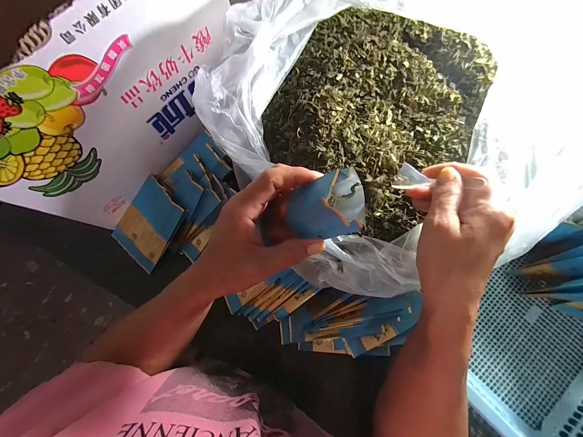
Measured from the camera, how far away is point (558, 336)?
1.173ft

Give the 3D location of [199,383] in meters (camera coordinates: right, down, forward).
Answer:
(-0.099, 0.179, 0.269)

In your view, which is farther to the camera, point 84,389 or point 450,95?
point 450,95

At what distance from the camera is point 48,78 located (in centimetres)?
22.6

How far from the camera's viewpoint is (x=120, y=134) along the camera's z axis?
1.045ft

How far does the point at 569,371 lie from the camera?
13.57 inches

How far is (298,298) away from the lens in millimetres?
362

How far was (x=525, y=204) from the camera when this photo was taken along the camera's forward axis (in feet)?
0.84

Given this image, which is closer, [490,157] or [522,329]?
[490,157]

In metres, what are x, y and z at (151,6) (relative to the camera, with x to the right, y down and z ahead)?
(-0.141, -0.214, 0.251)

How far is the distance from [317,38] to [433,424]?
0.44 meters

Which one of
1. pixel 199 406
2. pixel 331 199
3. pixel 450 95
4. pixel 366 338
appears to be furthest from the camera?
pixel 366 338

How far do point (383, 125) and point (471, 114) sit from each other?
104mm

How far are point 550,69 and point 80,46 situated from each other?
59.6cm

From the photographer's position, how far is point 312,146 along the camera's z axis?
0.27 meters

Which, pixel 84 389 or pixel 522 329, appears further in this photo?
pixel 522 329

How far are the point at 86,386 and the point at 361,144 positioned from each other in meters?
0.37

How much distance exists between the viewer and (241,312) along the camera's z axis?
1.180 ft

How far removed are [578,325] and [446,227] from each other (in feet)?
1.19

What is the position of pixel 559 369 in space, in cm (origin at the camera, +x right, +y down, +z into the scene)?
(37.5, 21.1, 34.6)

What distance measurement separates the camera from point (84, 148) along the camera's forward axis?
29.6 centimetres

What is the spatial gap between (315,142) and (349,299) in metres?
0.21

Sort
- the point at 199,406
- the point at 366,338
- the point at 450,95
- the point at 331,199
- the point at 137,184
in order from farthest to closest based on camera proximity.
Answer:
the point at 137,184, the point at 366,338, the point at 450,95, the point at 199,406, the point at 331,199
